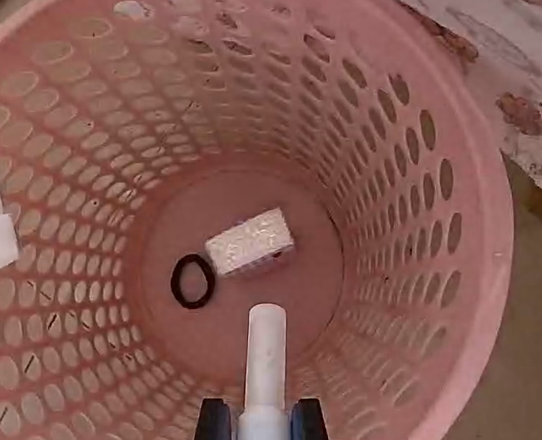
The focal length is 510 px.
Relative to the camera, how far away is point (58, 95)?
0.771 feet

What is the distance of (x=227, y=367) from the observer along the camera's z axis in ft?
1.174

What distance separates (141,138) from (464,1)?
9.36 inches

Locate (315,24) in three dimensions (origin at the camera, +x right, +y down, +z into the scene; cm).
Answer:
(1.9, -8.4, 20.7)

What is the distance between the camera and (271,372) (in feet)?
0.425

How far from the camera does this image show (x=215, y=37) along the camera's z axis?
239 millimetres

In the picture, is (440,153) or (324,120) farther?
(324,120)

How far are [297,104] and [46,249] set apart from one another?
165 millimetres

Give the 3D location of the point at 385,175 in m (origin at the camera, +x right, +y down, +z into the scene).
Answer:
(0.057, -0.023, 0.254)

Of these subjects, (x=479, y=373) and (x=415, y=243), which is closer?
(x=479, y=373)

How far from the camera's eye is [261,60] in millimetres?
252

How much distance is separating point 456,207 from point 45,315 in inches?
8.57

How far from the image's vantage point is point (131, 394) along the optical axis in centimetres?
27.5

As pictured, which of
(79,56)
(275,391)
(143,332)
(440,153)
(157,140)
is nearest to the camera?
(275,391)

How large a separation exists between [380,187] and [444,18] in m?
0.133

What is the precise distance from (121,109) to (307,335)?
20.1cm

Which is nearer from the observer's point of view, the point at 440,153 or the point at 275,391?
the point at 275,391

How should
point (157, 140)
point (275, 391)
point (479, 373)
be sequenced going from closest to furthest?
point (275, 391)
point (479, 373)
point (157, 140)

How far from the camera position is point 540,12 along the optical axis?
88 mm

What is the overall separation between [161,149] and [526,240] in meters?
0.275

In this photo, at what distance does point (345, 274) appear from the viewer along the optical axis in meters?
0.363

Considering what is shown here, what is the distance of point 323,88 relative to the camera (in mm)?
250

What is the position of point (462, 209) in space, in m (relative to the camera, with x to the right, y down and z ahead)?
(0.070, -0.005, 0.179)
